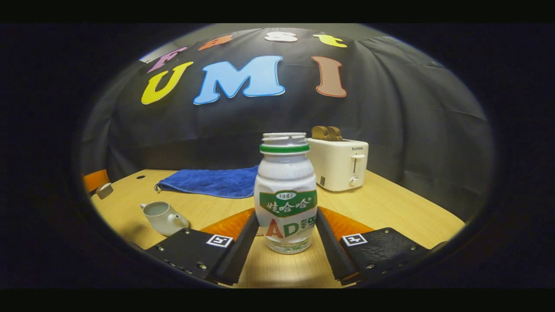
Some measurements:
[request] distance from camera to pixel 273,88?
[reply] approx. 38.7 cm
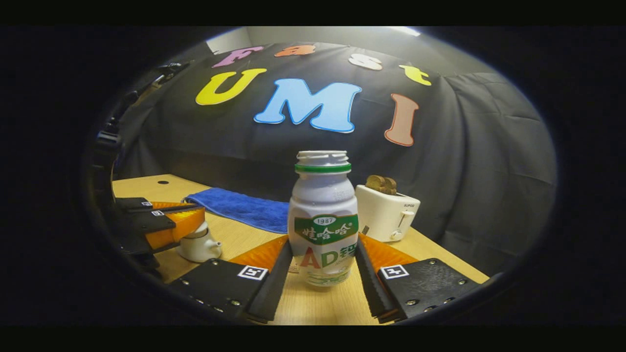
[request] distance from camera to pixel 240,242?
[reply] approx. 24.2 cm
